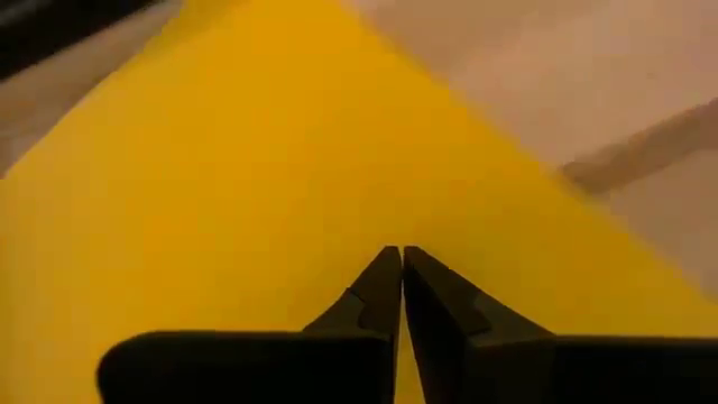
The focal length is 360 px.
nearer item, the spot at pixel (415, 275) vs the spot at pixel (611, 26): the spot at pixel (415, 275)
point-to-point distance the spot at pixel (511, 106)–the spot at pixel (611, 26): 2.1 inches
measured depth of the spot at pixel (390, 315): 2.6 inches
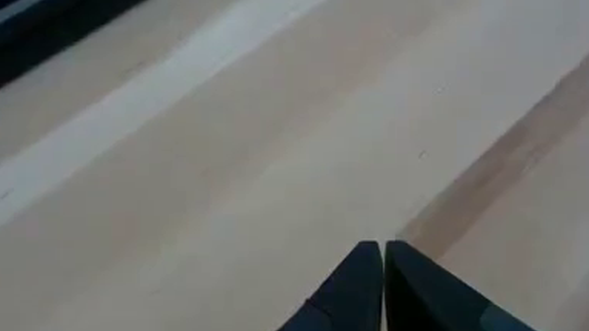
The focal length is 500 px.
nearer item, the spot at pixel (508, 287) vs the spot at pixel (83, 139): the spot at pixel (508, 287)
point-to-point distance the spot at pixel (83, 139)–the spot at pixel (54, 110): 0.8 inches
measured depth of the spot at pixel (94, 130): 7.3 inches
